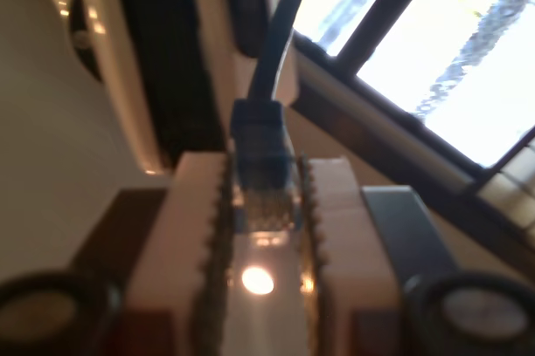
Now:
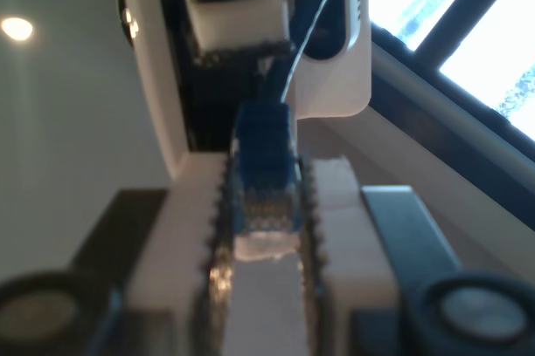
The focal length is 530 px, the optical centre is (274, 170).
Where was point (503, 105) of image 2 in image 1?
[419, 108]
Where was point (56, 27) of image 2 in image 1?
out of view
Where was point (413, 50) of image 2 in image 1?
[333, 56]
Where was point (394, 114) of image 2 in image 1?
[318, 118]
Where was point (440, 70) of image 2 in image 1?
[358, 74]
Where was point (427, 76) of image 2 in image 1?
[348, 81]
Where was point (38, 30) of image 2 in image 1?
out of view
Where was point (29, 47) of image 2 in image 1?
out of view
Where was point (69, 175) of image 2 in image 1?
out of view
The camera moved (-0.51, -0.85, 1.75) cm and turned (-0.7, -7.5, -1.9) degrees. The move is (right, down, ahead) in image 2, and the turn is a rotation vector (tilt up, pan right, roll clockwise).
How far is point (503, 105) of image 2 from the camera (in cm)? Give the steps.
Same point in image 1: (419, 108)
Lens distortion: small
Corrected for the turn = (419, 108) rotated by (0.7, 7.5, 1.9) degrees = (499, 105)
Disparity in x = 499 - 503 = -4 px, too small to triangulate
Estimated depth ≈ 234.9 cm
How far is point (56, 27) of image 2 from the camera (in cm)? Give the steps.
Same point in image 1: out of view, so can't triangulate
Estimated depth ≈ 185.3 cm
